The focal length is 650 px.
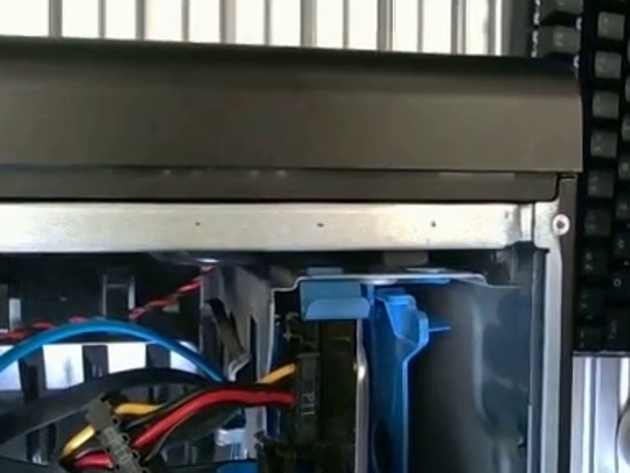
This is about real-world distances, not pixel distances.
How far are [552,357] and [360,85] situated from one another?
0.083m

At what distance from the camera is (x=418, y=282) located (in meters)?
0.195

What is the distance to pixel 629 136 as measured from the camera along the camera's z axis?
1.085 ft

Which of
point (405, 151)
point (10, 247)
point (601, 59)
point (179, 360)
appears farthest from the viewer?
point (601, 59)

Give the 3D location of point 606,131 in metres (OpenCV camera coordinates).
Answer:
(0.141, -0.051, 0.325)

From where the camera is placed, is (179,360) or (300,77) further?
(179,360)

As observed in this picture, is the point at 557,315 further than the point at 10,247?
Yes

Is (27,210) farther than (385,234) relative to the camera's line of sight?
No

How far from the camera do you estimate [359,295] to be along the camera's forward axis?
164mm

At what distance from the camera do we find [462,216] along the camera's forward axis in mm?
159

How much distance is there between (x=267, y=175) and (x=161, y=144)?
0.082 feet

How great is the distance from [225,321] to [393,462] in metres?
0.073

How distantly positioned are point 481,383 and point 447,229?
0.238 feet

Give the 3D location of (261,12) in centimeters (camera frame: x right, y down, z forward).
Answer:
(-2.7, -11.2, 31.6)

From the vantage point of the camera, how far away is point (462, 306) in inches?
8.32

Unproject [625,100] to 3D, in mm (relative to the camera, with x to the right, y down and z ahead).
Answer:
(153, -67, 330)

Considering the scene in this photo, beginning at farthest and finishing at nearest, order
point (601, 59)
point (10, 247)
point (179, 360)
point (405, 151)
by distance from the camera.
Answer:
point (601, 59) > point (179, 360) > point (405, 151) > point (10, 247)

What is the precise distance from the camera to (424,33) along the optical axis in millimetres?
337

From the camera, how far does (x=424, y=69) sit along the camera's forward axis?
0.518 ft

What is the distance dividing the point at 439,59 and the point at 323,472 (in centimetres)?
10.0

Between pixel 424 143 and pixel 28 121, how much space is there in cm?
9.0

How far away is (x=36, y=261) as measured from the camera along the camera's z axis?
0.196m

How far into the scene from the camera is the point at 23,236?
0.134m
